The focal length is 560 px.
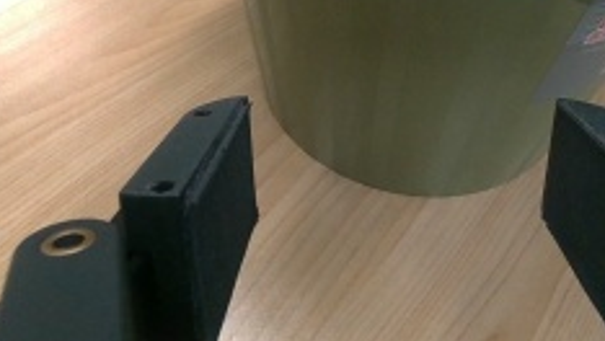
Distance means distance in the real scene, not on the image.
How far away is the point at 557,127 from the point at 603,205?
0.025 metres

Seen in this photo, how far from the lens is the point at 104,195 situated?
0.841ft

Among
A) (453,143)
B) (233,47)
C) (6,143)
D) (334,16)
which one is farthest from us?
(233,47)

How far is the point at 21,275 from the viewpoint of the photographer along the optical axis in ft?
0.235

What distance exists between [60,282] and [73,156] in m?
0.213

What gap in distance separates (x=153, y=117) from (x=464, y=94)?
0.518ft

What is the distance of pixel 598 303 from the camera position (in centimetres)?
8.9

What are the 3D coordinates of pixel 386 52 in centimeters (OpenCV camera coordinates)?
(2.7, -3.8, 17.6)

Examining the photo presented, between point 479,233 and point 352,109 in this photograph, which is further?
point 479,233

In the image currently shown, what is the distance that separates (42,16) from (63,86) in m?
0.055

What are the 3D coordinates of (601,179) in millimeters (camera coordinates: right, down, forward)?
(49, 1, 87)

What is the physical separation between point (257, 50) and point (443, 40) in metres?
0.107

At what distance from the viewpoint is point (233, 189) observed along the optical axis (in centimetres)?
9.9

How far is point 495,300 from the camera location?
22.3cm

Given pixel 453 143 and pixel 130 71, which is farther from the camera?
pixel 130 71

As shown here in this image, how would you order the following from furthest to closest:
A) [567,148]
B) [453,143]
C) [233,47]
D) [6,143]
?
[233,47] → [6,143] → [453,143] → [567,148]

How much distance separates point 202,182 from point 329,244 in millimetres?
161

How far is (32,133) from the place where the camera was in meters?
0.276

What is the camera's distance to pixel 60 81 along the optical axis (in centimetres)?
29.3

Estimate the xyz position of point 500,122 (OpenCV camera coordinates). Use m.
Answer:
(0.073, -0.018, 0.198)

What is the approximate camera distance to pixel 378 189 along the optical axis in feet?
0.832

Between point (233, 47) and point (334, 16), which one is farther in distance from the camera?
point (233, 47)

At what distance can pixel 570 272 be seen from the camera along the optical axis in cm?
22.9
